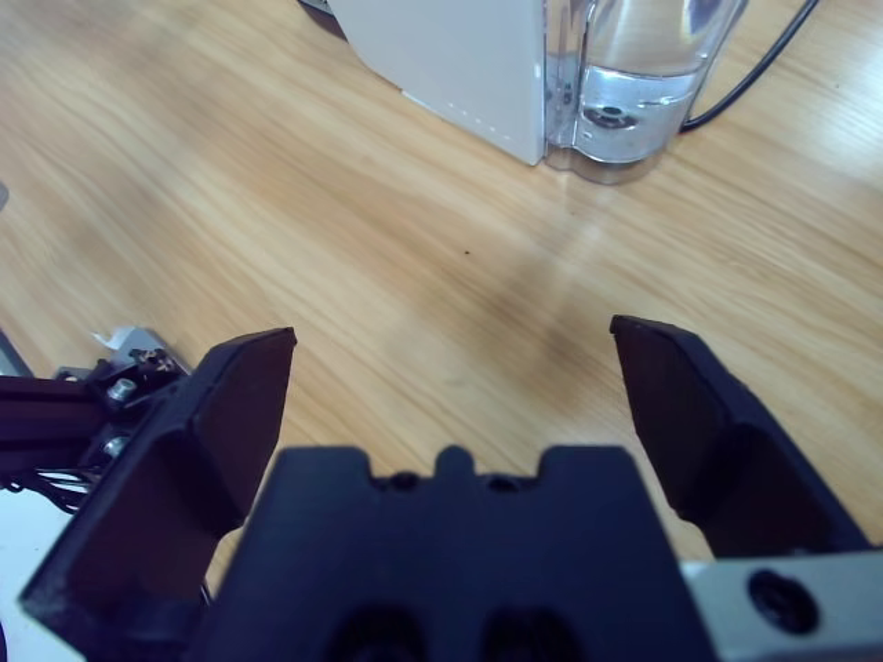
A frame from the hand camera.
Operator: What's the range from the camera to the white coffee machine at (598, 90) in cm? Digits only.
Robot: 20.0
